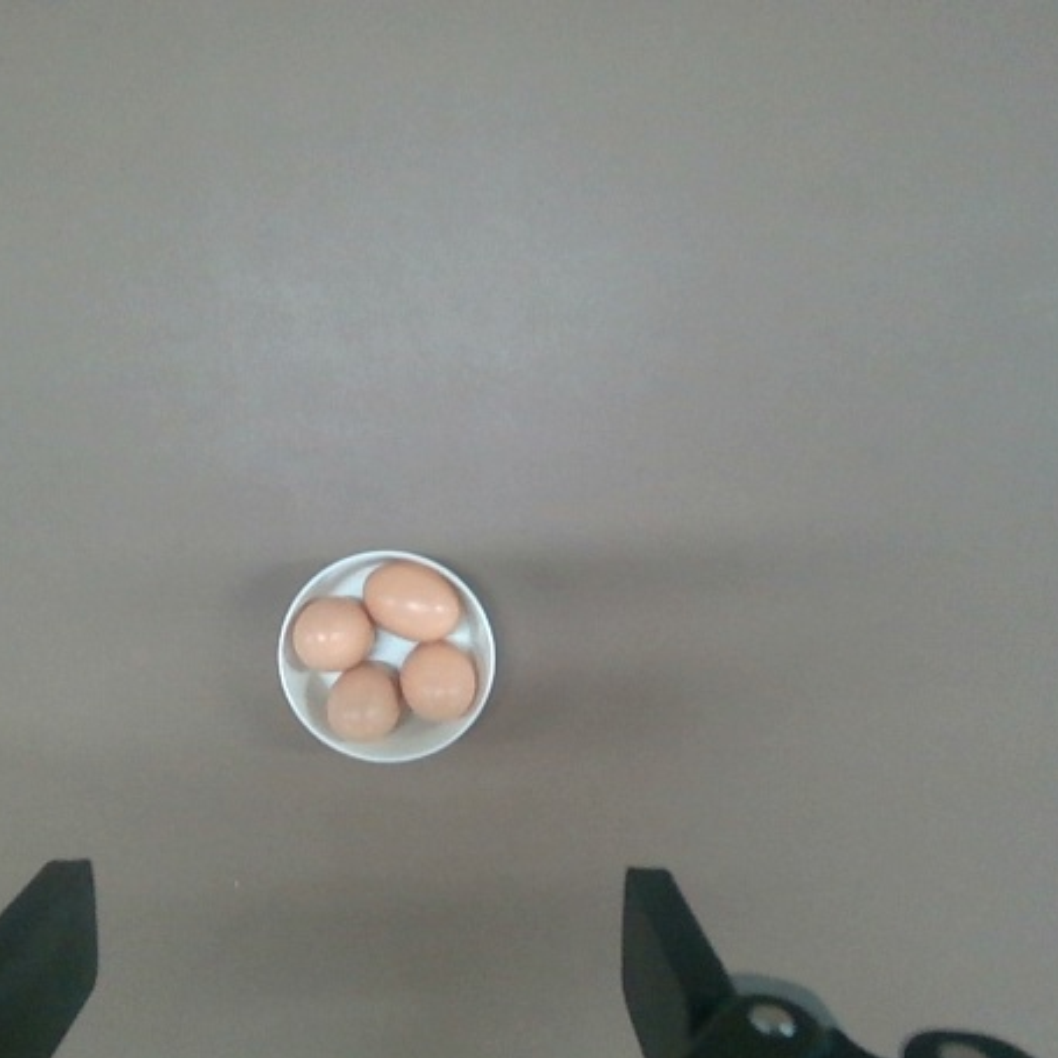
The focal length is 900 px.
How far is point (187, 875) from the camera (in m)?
0.57
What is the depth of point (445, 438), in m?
0.52
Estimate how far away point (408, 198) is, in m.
0.51
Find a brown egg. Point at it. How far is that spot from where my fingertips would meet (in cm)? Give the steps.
Where the fingertips would meet: pixel (367, 889), depth ≈ 16.4 cm
Brown egg: pixel (412, 603), depth ≈ 49.4 cm
Ahead = object depth - fingertip depth = 49.4 - 16.4 = 33.0 cm
Right of the fingertips ≈ 0.3 cm
Down from the fingertips ≈ -3.7 cm
Distance = √(ahead² + right² + down²) = √(33.0² + 0.3² + (-3.7)²) = 33.2 cm
